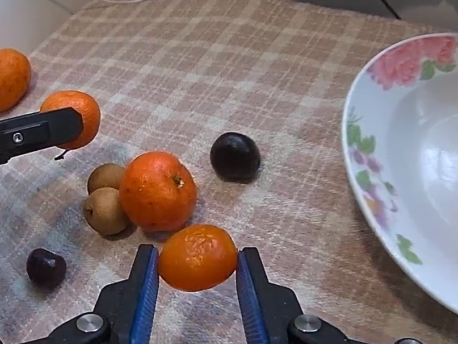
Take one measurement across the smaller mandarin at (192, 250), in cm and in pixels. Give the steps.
Real size: about 2.3 cm
Endpoints: (182, 230), (211, 288)
Size in the image = sqrt((211 - 182)^2 + (288 - 230)^2) = 65 px
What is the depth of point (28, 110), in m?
0.32
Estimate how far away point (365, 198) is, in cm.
12.8
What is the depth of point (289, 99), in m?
0.22
